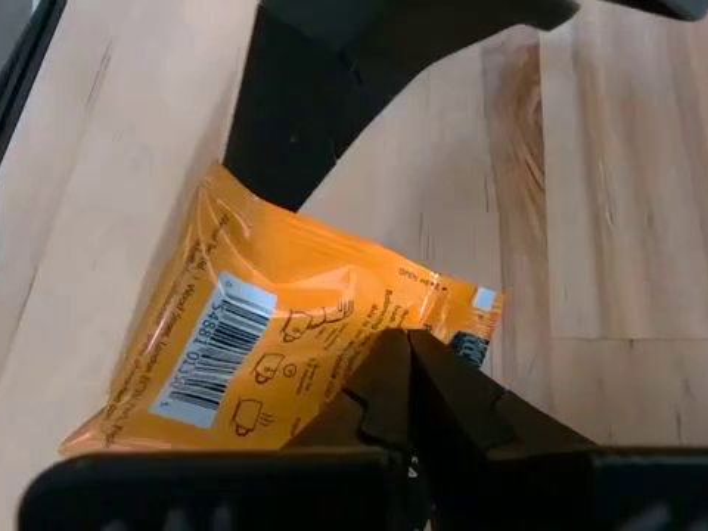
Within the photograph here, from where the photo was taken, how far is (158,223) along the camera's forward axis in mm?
121

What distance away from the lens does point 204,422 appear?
9.8 cm

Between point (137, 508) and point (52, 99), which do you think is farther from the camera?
point (52, 99)

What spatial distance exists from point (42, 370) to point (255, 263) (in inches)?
2.71

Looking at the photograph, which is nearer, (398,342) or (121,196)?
(398,342)

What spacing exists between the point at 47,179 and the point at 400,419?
0.429 ft

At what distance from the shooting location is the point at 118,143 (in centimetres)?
13.6

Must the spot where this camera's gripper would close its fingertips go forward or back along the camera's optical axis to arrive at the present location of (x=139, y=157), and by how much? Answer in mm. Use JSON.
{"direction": "forward", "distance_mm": 23}

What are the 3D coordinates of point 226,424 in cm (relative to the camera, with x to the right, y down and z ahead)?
(-2.6, 3.3, 9.9)

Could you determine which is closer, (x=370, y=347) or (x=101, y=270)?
(x=370, y=347)

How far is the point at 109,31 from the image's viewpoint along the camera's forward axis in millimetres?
154

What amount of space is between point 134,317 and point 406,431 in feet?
0.259

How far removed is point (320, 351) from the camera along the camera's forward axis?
3.92 inches

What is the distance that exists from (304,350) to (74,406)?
6.0 cm

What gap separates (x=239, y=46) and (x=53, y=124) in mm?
65

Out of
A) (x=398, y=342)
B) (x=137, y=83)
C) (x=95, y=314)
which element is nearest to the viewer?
(x=398, y=342)

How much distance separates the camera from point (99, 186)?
133 mm

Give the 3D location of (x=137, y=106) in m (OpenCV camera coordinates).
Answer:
(-0.062, -0.045, 0.138)

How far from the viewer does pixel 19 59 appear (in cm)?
16.6

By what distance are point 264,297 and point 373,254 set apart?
0.079ft

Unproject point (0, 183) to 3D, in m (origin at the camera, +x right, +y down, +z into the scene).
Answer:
(-0.108, -0.025, 0.148)

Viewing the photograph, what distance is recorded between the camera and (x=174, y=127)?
0.130 meters

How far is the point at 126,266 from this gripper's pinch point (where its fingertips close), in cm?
7.4

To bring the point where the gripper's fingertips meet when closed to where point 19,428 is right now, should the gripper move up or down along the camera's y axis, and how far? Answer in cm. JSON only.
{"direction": "down", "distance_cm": 2.0}

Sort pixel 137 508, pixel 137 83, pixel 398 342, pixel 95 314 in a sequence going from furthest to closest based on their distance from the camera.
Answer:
pixel 137 83 > pixel 95 314 > pixel 398 342 > pixel 137 508

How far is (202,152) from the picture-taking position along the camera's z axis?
12.4 cm

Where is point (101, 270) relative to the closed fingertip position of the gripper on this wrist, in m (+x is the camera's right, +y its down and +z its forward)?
(-0.078, -0.018, 0.014)
